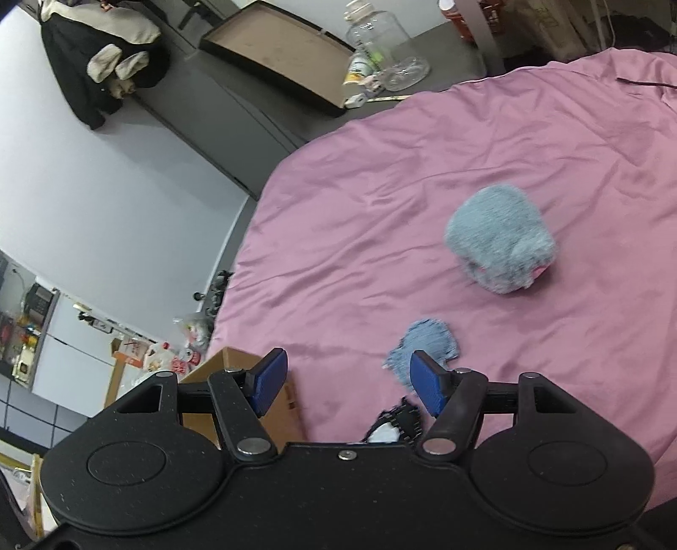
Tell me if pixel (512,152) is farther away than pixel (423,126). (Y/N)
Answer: N
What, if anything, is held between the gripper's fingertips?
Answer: Nothing is held between the gripper's fingertips.
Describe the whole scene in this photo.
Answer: A black gripper with blue fingertips hovers over a bed with a wrinkled pink sheet, where a fluffy grey-blue object, a crumpled blue cloth and a black-and-white item lie. Behind the bed is a grey surface with a clear jar and a shallow tray-like box. To the left are a pale floor, a cardboard box and assorted household clutter.
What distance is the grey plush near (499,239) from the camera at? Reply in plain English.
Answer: The depth is 20.7 centimeters.
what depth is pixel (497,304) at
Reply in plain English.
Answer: The depth is 24.5 centimeters.
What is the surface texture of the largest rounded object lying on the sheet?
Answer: It looks soft and fuzzy, like plush fur.
